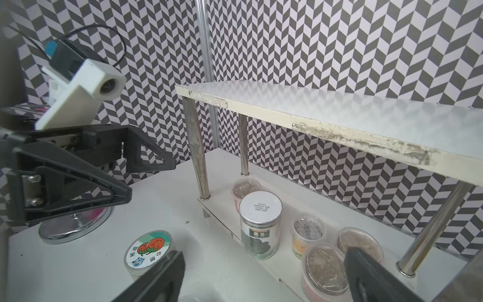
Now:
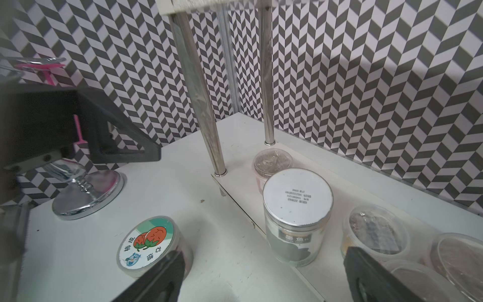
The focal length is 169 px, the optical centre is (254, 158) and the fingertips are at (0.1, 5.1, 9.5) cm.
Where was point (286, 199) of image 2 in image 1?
[254, 209]
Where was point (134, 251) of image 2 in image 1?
[138, 256]
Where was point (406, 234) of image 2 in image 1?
[324, 228]
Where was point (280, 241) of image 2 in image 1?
[250, 238]
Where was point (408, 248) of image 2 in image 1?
[325, 235]
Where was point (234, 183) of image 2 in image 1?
[217, 205]
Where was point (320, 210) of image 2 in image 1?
[274, 214]
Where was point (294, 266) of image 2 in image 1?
[260, 259]
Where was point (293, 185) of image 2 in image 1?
[259, 200]
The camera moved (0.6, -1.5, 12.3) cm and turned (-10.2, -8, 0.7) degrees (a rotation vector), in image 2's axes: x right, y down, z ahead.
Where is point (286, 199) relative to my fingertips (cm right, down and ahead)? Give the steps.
Same point in image 1: (254, 209)
Lens distortion: small, but non-square pixels can throw off triangulation
Depth by eye ≈ 20.3 cm
Right of the camera ≈ 3.8 cm
Down from the camera ≈ 4.7 cm
Offset = (right, down, depth) − fingertips = (3.8, 4.7, 20.3) − (0.1, 5.1, 9.5) = (3.7, -0.4, 10.8) cm
Between the fingers? no
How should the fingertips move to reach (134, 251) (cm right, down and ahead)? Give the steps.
Same point in image 1: (138, 256)
Lens distortion: small
Corrected for the turn = (138, 256) rotated by (10.2, 8, -0.7) degrees = (178, 215)
Shift in x = 178 − 134 = 44 px
Pixels from centre = 178 − 254 = -76 px
Depth = (focal length × move right − pixels from centre × move ahead) ÷ shift = (169 × 0.6 − (-76) × 12.3) ÷ 44 = (101.4 − (-934.8)) ÷ 44 = 1036.2 ÷ 44 = 23.6 cm
Right of the camera ≈ -17.1 cm
Down from the camera ≈ 12.2 cm
Offset = (right, down, depth) − fingertips = (-17.1, 12.2, 23.6) − (0.1, 5.1, 9.5) = (-17.2, 7.1, 14.1) cm
Between the fingers? no
